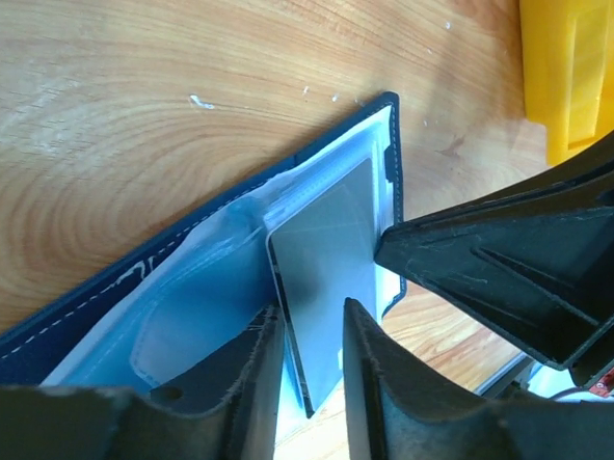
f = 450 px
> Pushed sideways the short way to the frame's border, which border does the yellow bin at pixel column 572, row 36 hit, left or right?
Right
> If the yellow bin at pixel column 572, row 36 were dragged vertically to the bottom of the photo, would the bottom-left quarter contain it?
No
